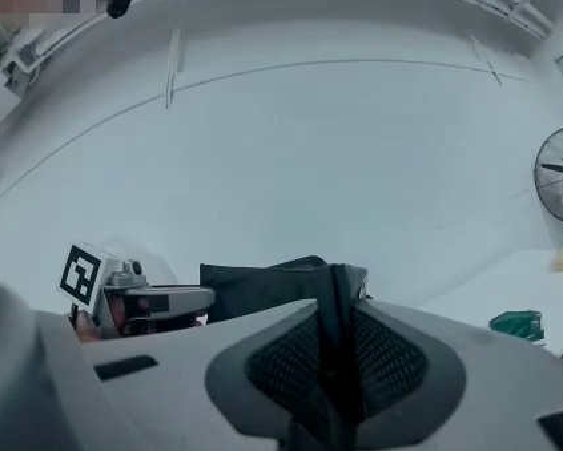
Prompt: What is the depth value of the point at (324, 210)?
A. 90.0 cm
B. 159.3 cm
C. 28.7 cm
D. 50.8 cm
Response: A. 90.0 cm

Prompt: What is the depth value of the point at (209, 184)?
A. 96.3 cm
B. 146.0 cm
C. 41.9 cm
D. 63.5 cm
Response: A. 96.3 cm

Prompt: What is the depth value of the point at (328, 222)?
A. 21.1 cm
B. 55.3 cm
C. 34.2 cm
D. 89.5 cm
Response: D. 89.5 cm

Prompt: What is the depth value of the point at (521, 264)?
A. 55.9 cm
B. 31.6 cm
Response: A. 55.9 cm

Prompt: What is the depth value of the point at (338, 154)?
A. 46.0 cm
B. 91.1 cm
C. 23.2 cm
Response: B. 91.1 cm

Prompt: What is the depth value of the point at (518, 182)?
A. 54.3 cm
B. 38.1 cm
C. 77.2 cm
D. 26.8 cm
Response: C. 77.2 cm

